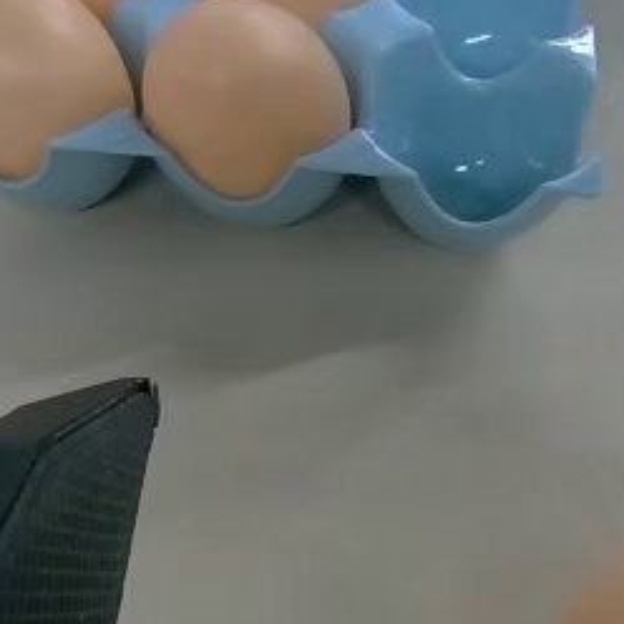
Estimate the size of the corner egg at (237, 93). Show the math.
Physical size ≈ 3.5 cm
Edges: (170, 144), (315, 35)
Size in the image = √((315 − 170)² + (144 − 35)²) = 181 px
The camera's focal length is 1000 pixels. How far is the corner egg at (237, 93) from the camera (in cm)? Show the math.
Depth = focal length × physical size ÷ size in the image = 1000 × 3.5 ÷ 181 = 19.3 cm
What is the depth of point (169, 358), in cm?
19.7
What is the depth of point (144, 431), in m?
0.099
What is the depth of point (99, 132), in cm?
20.1
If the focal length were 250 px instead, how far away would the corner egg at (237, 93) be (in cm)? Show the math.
Depth = focal length × physical size ÷ size in the image = 250 × 3.5 ÷ 181 = 4.8 cm
